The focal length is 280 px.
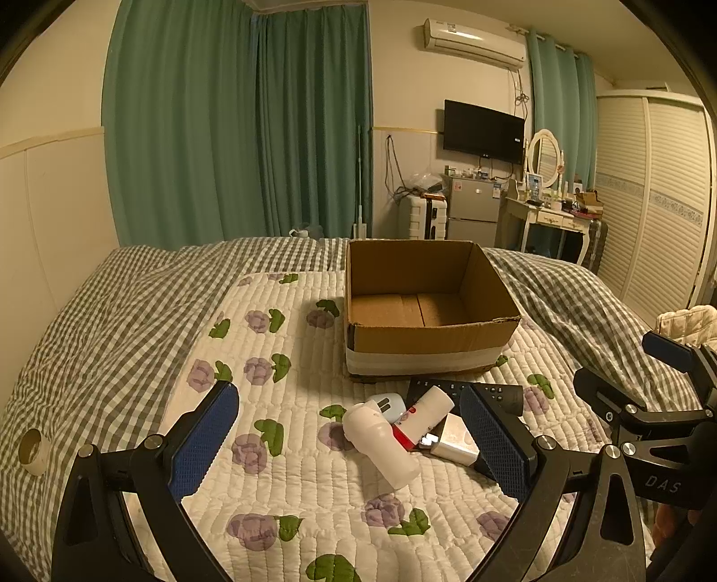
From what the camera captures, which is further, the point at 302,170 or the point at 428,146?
the point at 302,170

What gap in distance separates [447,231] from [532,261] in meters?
1.364

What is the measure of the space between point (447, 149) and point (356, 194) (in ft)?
2.811

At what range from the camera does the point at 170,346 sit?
315 mm

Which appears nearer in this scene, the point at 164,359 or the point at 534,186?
the point at 164,359

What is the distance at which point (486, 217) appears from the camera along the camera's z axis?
1.759 meters

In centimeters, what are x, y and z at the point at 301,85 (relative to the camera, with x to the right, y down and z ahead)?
(-37.5, -182.1, 171.0)

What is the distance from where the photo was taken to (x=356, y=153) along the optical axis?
79.56 inches

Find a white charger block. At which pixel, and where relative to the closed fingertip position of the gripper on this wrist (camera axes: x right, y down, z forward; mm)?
(454,441), offset (115, 109, 124)

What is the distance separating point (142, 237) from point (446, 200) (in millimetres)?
1833

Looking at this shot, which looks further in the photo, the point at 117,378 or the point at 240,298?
the point at 240,298

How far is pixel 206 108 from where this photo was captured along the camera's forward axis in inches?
42.82

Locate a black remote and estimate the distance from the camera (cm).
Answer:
[502,393], 28.5 cm

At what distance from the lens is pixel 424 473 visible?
9.46 inches

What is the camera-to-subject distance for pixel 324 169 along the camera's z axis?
80.52 inches

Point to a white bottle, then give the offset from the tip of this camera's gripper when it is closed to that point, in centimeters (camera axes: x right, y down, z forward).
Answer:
(383,441), offset (3.5, 9.5, 11.1)

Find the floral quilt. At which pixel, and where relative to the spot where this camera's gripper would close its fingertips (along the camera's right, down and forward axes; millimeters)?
[269, 340], offset (-114, 15, 263)

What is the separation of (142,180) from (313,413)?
1.143 m

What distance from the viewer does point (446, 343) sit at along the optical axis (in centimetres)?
30.0

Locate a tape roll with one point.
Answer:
(32, 450)

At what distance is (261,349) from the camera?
1.232ft

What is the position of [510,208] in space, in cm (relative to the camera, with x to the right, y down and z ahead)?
(134.8, -81.3, 188.7)
